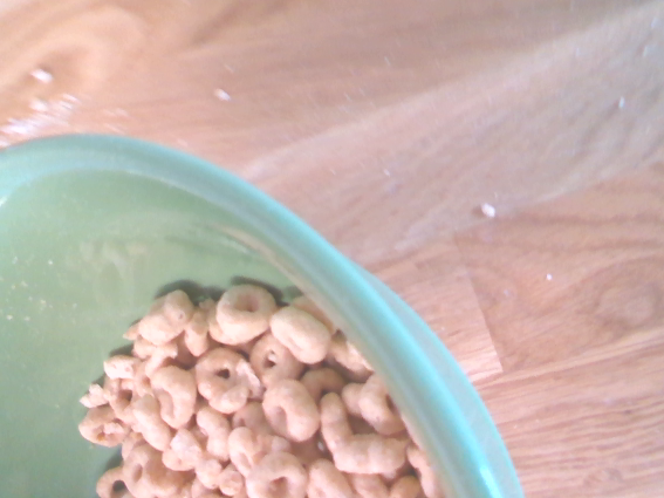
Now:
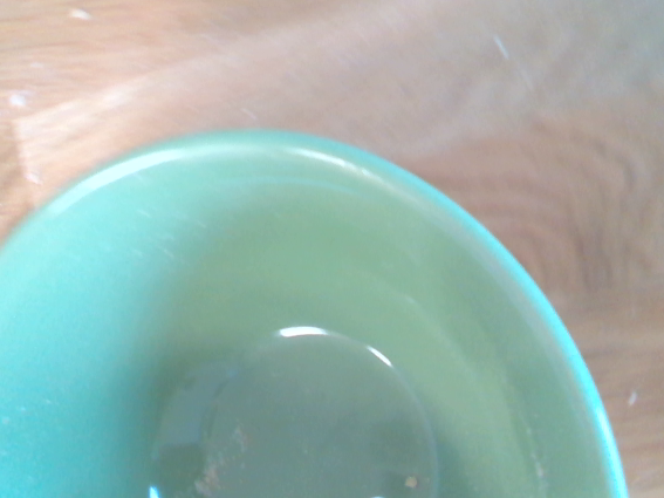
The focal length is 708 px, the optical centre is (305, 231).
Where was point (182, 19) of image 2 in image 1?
[319, 94]
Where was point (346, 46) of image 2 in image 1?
[476, 110]
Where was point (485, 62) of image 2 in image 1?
[608, 118]
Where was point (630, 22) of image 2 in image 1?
out of view
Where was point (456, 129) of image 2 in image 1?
[587, 177]
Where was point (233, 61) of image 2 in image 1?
[370, 128]
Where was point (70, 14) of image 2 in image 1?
[213, 95]
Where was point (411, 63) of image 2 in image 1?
[539, 122]
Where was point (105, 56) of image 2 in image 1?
[248, 131]
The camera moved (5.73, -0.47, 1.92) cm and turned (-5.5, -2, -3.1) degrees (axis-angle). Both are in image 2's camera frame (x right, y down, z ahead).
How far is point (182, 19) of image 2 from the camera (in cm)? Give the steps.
Match in image 1: (319, 94)
Lens distortion: small
Without the rotation = (319, 94) rotated by (5.5, 2, 3.1) degrees = (354, 23)
Shift in x = 354 - 182 = 172 px
Pixels from centre = 354 - 305 = 49 px
Depth = (focal length × move right - pixels from centre × move ahead) / shift = (708 × 5.73 - 49 × 1.92) / 172 = (4056.84 - 94.08) / 172 = 3962.76 / 172 = 23.0 cm
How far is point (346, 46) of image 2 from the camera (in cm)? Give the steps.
Match in image 1: (476, 110)
Lens distortion: small
Without the rotation = (476, 110) rotated by (5.5, 2, 3.1) degrees = (515, 48)
Shift in x = 515 - 346 = 169 px
Pixels from centre = 515 - 305 = 210 px
Depth = (focal length × move right - pixels from centre × move ahead) / shift = (708 × 5.73 - 210 × 1.92) / 169 = (4056.84 - 403.2) / 169 = 3653.64 / 169 = 21.6 cm
